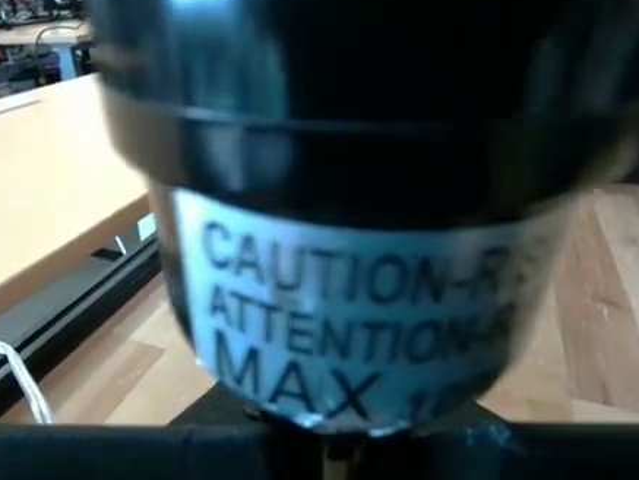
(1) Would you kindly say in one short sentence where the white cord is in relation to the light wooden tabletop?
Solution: The white cord is below the light wooden tabletop, at the left edge of the view.
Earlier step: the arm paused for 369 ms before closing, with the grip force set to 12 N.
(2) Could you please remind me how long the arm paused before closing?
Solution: 369 ms
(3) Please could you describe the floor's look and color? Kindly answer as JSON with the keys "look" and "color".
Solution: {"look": "wood planks", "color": "light brown"}
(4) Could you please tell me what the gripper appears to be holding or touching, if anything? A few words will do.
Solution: A black, rounded object with a label
(5) what is distance of the black socket located at (385, 198) to the camera
(in mm) A rough figure will do.
Solution: The camera is 44 millimetres from the black socket located at (385, 198).
(6) The spot at pixel (591, 242) — depth in mm? A rough figure will do.
Solution: That's 415 millimetres.
(7) which one closer to camera, the spot at pixel (110, 237) or the spot at pixel (329, 388)?
Solution: That would be the spot at pixel (329, 388).
(8) Relative to the camera, is the spot at pixel (228, 398) farther off than the spot at pixel (40, 407)? Yes or no?
Solution: No.
